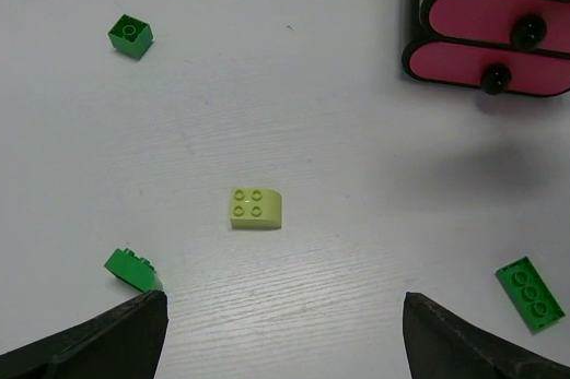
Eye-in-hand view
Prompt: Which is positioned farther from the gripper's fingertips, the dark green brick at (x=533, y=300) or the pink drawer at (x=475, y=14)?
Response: the pink drawer

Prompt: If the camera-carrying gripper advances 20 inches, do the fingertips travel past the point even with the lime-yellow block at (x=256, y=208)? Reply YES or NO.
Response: YES

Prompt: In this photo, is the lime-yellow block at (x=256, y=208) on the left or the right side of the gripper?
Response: left

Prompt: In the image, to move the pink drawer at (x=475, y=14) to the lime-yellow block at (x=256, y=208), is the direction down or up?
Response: down

